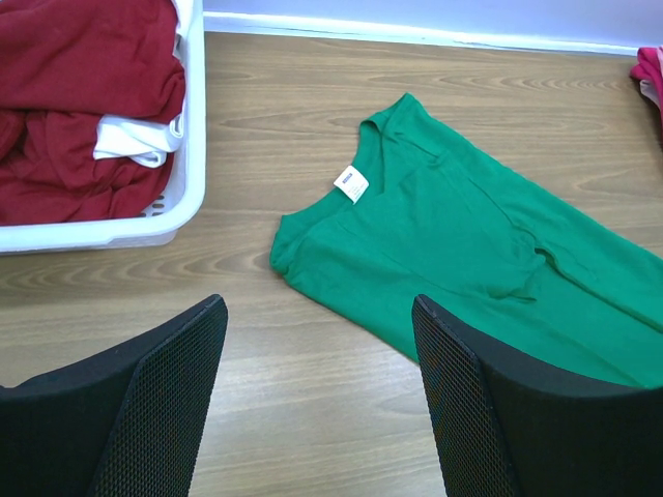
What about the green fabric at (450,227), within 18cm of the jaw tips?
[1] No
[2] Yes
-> [1]
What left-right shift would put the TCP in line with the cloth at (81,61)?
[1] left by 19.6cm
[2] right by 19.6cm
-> [1]
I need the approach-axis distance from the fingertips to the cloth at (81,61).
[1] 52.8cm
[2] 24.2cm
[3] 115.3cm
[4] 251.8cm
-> [2]
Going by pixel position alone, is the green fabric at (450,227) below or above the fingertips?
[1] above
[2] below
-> [1]
